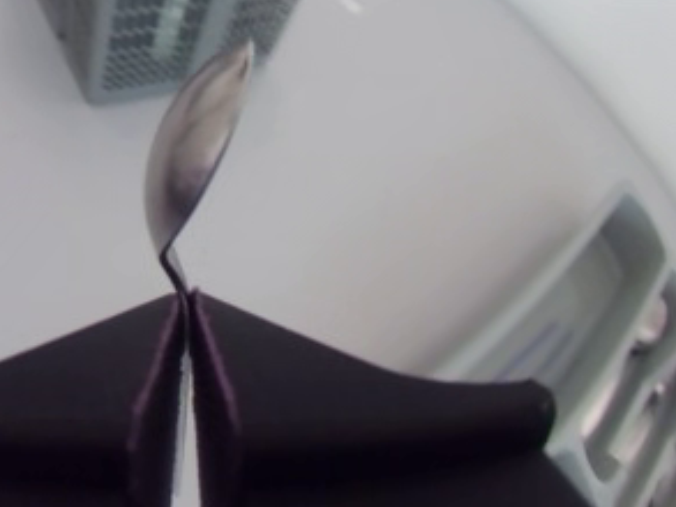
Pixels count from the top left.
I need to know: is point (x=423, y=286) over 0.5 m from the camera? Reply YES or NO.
NO

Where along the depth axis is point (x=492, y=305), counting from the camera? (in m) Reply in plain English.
Approximately 0.365 m.

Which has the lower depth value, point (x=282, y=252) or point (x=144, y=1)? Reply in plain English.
Point (x=144, y=1).

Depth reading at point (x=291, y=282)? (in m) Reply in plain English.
0.301 m from the camera.

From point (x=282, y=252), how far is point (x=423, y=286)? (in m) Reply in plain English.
~0.099 m

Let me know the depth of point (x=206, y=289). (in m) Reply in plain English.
It's roughly 0.275 m from the lens.

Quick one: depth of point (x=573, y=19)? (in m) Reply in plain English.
0.579 m or so.

